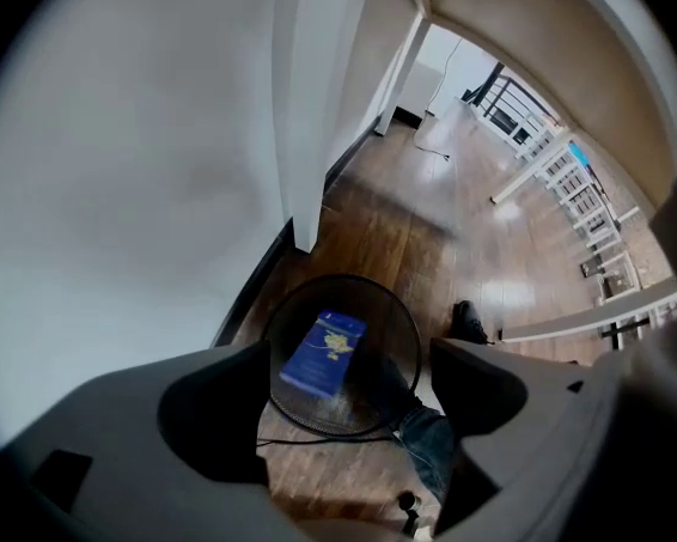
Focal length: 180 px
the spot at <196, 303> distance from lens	0.266 m
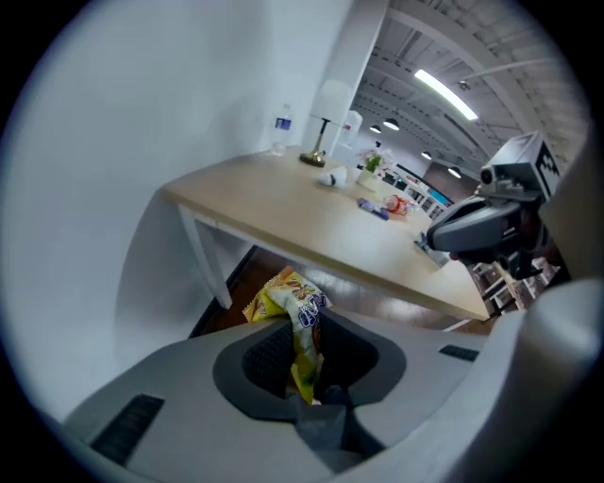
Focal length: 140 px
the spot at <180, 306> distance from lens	0.407 m
